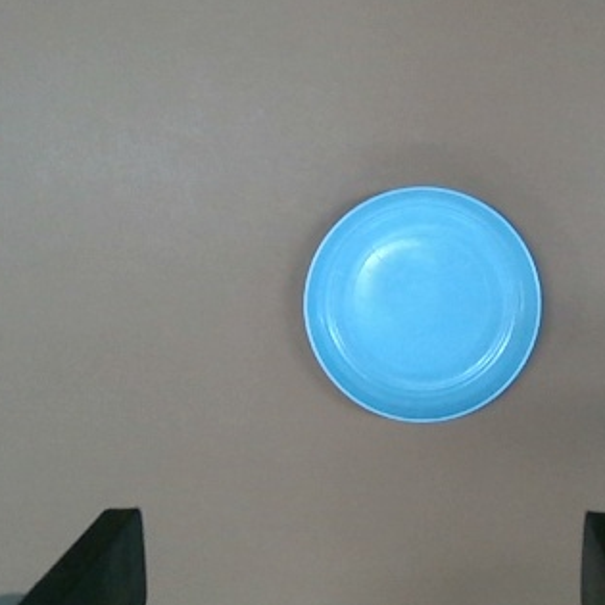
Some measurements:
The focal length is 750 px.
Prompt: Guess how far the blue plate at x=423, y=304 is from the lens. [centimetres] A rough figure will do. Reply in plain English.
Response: The blue plate at x=423, y=304 sits 65 centimetres from the camera.

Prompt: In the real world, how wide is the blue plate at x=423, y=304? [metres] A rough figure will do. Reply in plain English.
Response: The span of the blue plate at x=423, y=304 from edge to edge is 0.20 metres.

